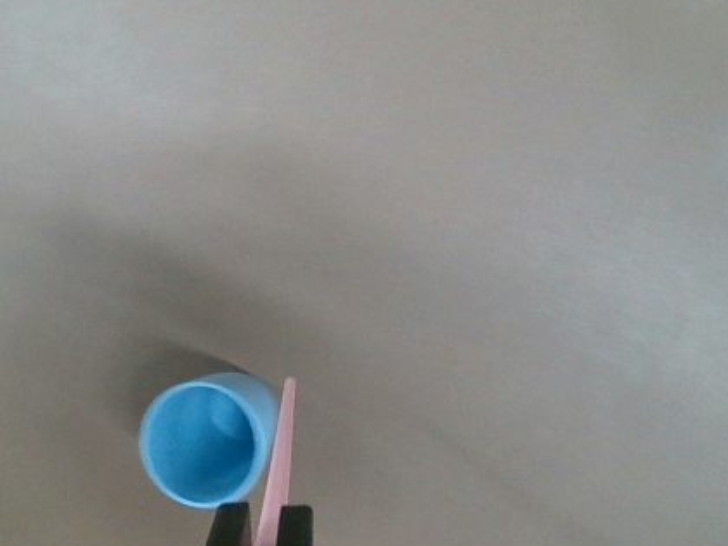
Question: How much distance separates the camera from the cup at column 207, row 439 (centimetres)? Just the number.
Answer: 48.9

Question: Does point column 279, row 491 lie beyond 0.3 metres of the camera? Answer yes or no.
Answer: No

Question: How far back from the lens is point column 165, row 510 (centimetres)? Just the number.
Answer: 51.4

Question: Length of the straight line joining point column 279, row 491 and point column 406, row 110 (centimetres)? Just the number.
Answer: 36.4

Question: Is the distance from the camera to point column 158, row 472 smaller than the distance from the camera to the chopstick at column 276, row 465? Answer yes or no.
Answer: No

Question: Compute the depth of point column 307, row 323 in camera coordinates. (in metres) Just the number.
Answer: 0.500

